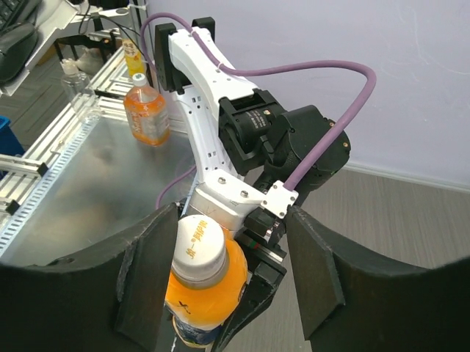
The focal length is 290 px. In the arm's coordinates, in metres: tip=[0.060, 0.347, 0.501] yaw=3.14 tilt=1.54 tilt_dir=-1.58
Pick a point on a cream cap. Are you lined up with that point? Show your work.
Cream cap: pixel (200, 248)
Going straight down, the gripper lands at: (225, 244)
Error right in the image ≈ -0.014 m
Error up in the image ≈ -0.018 m
Image right, in the arm's axes = (cos(yaw), sin(yaw)) = (cos(3.14), sin(3.14)) = (-1.000, 0.002)
Image up, in the arm's axes = (-sin(yaw), cos(yaw)) = (-0.002, -1.000)
Move = error right · image right + error up · image up = -0.014 · (-1.000, 0.002) + (-0.018) · (-0.002, -1.000) = (0.014, 0.018) m
New position = tip + move = (0.060, 0.347) + (0.014, 0.018) = (0.074, 0.365) m
Distance to move = √(0.014² + 0.018²) = 0.023 m
Lined up (within 0.02 m)? 0.023 ≥ 0.02, so no
